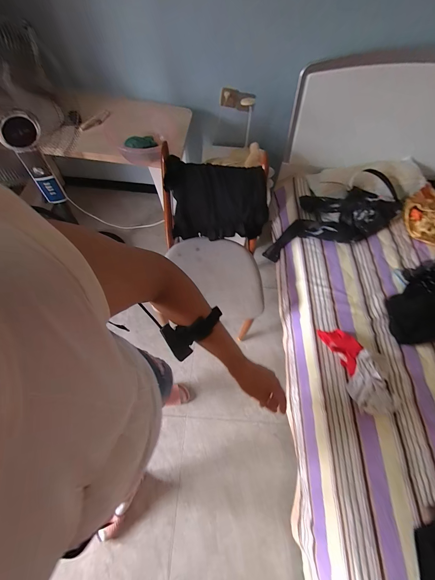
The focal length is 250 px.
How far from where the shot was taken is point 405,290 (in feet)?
3.904

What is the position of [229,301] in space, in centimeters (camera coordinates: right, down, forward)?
(5.3, 5.3, 116.5)

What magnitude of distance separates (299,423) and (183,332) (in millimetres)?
919

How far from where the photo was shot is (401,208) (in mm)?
1371

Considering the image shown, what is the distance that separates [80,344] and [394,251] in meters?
1.531

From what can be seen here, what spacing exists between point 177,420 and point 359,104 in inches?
83.84

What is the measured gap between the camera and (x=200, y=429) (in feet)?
4.128

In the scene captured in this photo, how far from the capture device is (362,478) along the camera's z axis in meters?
0.813

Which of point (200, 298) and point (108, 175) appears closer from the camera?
point (200, 298)

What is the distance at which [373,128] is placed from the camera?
1.716m

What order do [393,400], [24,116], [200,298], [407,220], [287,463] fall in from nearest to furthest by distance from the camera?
[200,298]
[24,116]
[393,400]
[287,463]
[407,220]

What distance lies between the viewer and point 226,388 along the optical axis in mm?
1313

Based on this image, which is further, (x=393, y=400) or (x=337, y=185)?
(x=337, y=185)

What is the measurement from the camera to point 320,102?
1.508 meters

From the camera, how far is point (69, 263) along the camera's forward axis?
0.195m

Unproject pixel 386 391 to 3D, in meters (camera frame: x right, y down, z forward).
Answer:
(0.623, 0.373, 0.924)

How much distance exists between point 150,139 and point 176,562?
1.819 meters

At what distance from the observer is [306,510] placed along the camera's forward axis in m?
0.945

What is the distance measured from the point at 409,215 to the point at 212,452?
1.583 metres

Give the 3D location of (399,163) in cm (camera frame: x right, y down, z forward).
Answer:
(106.1, -74.1, 146.8)

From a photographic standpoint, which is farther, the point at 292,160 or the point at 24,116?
the point at 292,160

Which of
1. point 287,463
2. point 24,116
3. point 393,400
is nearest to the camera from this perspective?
point 24,116

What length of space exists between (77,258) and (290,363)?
117.7 centimetres
